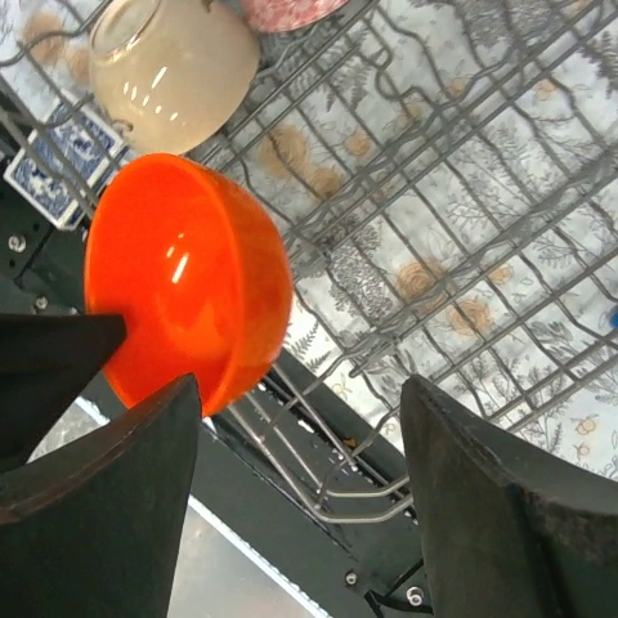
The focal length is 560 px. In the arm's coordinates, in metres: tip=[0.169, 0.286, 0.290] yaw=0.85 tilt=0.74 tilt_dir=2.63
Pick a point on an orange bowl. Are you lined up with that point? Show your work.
Orange bowl: pixel (184, 256)
Spot straight below the gripper: (372, 282)
Offset right in the picture ~ -0.077 m
Offset up in the picture ~ 0.029 m
Picture right, in the arm's axes = (cos(yaw), sin(yaw)) = (cos(0.85), sin(0.85)) = (0.660, 0.751)
Picture up, in the arm's axes = (-sin(yaw), cos(yaw)) = (-0.751, 0.660)
Move = offset right * picture right + offset up * picture up = -0.077 * (0.660, 0.751) + 0.029 * (-0.751, 0.660) = (-0.073, -0.039) m
Goal = tip + move = (0.169, 0.286) + (-0.073, -0.039) = (0.096, 0.247) m
Length of the move = sqrt((-0.073)**2 + (-0.039)**2) = 0.083 m
Lined up (within 0.02 m)? 0.083 >= 0.02, so no
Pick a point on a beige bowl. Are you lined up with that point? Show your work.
Beige bowl: pixel (173, 45)
Spot straight below the gripper: (372, 282)
Offset right in the picture ~ -0.111 m
Offset up in the picture ~ 0.149 m
Picture right, in the arm's axes = (cos(yaw), sin(yaw)) = (cos(0.85), sin(0.85)) = (0.660, 0.751)
Picture up, in the arm's axes = (-sin(yaw), cos(yaw)) = (-0.751, 0.660)
Move = offset right * picture right + offset up * picture up = -0.111 * (0.660, 0.751) + 0.149 * (-0.751, 0.660) = (-0.185, 0.015) m
Goal = tip + move = (0.169, 0.286) + (-0.185, 0.015) = (-0.016, 0.301) m
Length of the move = sqrt((-0.185)**2 + 0.015**2) = 0.186 m
Lined up (within 0.02 m)? 0.186 >= 0.02, so no
